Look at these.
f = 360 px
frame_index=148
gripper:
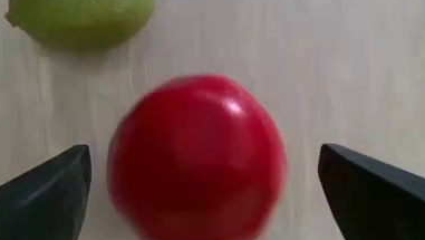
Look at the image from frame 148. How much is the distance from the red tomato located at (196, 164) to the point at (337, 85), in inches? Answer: About 4.2 inches
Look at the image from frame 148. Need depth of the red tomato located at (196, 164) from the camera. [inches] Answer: About 4.7 inches
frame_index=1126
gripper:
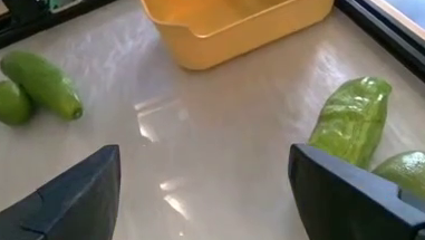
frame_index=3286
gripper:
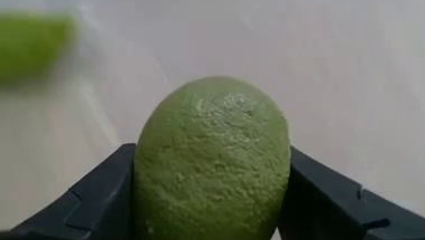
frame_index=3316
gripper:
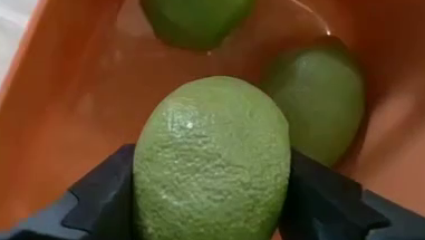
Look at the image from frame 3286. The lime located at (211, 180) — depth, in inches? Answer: About 3.2 inches
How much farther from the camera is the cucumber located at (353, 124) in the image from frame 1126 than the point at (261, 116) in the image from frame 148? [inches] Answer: 5.1 inches
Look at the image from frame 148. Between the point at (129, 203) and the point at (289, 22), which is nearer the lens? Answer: The point at (129, 203)
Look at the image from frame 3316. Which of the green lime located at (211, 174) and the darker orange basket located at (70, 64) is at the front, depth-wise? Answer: The green lime
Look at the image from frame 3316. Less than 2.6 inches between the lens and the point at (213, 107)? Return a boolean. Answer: False
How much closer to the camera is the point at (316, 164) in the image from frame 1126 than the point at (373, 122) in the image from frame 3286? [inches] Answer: 6.4 inches
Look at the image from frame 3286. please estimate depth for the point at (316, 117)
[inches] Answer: About 10.0 inches
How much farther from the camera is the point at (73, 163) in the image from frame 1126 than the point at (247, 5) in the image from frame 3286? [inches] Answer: 3.1 inches
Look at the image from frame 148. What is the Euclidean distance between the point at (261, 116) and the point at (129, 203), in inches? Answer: About 2.2 inches
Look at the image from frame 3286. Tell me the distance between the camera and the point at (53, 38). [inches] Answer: About 9.0 inches
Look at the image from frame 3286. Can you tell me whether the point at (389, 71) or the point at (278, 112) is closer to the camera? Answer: The point at (278, 112)
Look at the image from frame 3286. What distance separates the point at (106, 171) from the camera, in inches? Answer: About 3.3 inches
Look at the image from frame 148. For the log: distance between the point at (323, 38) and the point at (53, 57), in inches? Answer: About 5.5 inches
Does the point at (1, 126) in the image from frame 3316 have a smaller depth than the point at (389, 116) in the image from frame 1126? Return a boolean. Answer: True
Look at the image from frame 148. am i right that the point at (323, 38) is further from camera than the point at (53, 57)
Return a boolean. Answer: True
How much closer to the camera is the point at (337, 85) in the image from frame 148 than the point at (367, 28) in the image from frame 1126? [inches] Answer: 7.0 inches
